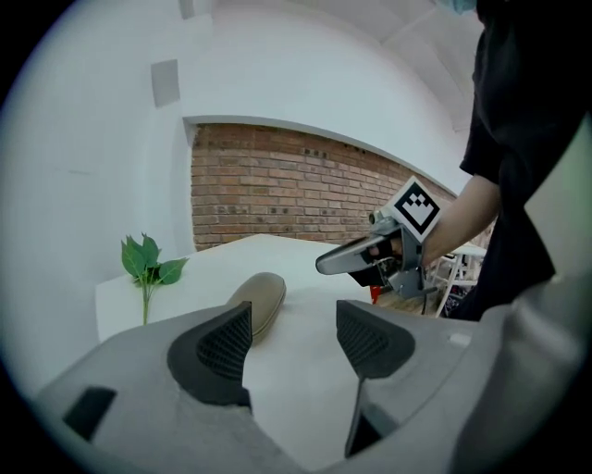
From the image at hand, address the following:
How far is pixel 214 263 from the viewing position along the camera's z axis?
41.2cm

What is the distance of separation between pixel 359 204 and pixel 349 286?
93.5cm

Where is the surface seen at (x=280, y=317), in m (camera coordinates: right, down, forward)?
(-0.027, 0.146, 0.224)

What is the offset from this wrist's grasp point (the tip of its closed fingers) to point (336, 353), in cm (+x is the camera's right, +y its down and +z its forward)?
(4.8, 11.3, 4.6)

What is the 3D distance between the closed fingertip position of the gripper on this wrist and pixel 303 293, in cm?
20.5

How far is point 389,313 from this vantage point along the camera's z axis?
60 mm

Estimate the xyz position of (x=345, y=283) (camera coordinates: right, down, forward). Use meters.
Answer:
(0.128, 0.128, 0.339)

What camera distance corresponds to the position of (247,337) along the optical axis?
0.078 m

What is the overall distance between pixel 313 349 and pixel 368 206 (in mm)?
1202

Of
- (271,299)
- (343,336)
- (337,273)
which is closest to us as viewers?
(343,336)

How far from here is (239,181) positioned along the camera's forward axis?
0.779m

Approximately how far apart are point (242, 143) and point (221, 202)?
1.254ft

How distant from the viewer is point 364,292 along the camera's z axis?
0.300 m

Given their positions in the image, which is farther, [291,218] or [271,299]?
[291,218]

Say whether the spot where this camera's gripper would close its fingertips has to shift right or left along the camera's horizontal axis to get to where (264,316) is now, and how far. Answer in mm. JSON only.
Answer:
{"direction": "left", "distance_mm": 53}

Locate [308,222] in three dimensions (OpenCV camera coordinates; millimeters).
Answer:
(86, -83, 970)

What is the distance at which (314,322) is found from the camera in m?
0.215

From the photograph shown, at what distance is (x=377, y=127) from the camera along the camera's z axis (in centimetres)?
84.7

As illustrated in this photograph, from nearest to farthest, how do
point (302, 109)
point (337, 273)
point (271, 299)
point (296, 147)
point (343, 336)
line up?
point (343, 336), point (337, 273), point (271, 299), point (302, 109), point (296, 147)

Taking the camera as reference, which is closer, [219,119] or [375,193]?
[219,119]

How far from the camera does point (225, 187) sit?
0.759 metres

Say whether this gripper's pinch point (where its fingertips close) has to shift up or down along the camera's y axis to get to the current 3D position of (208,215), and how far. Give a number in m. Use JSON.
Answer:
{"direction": "up", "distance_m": 0.170}

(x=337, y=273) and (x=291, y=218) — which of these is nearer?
(x=337, y=273)

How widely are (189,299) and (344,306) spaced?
1.012 ft

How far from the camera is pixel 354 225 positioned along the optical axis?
110.7cm

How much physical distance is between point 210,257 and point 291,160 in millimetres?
751

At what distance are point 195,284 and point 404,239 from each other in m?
0.419
